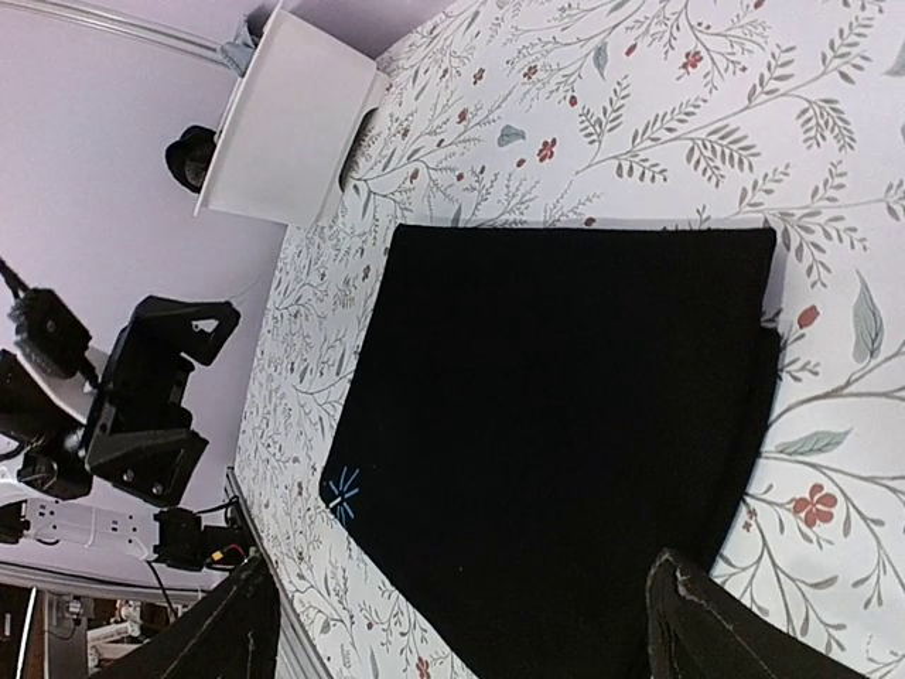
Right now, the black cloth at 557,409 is 147 millimetres from the gripper tips.
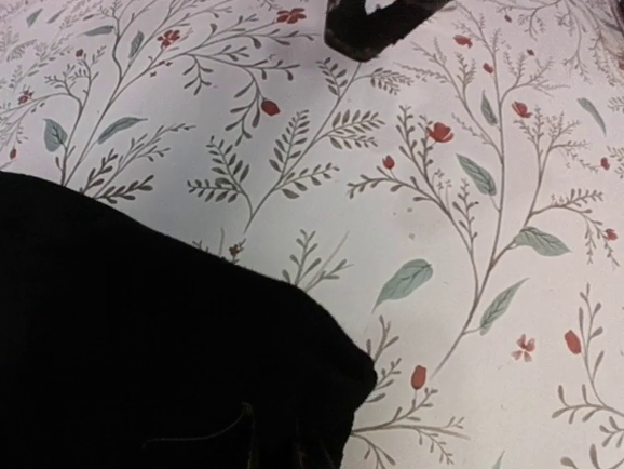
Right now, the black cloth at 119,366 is 61 millimetres from the gripper tips.
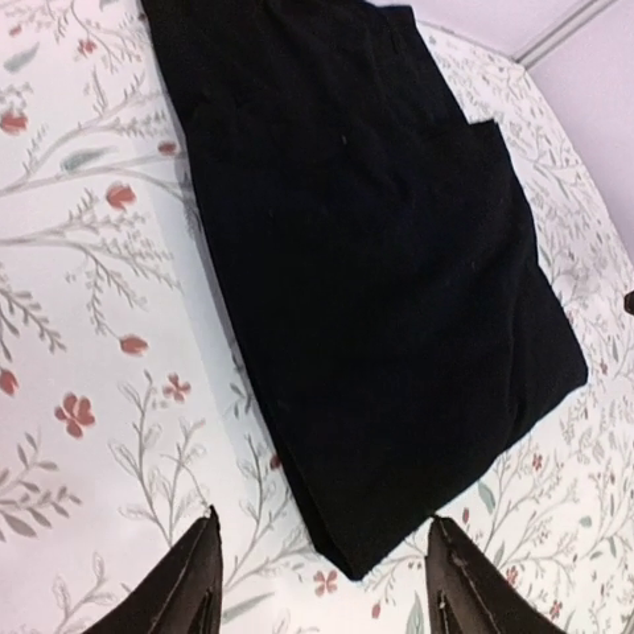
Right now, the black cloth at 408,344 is 170 millimetres from the gripper tips.
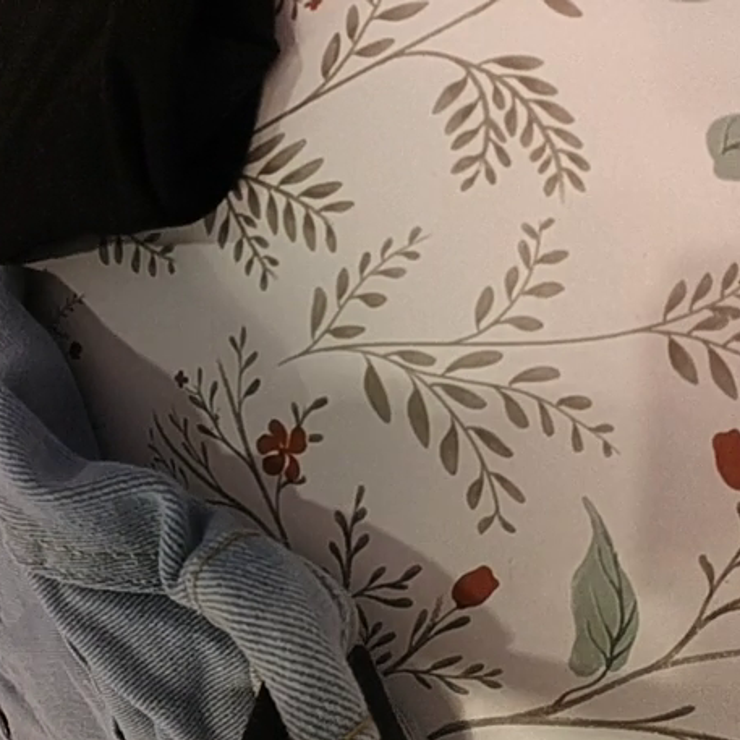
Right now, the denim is 56 millimetres from the gripper tips.
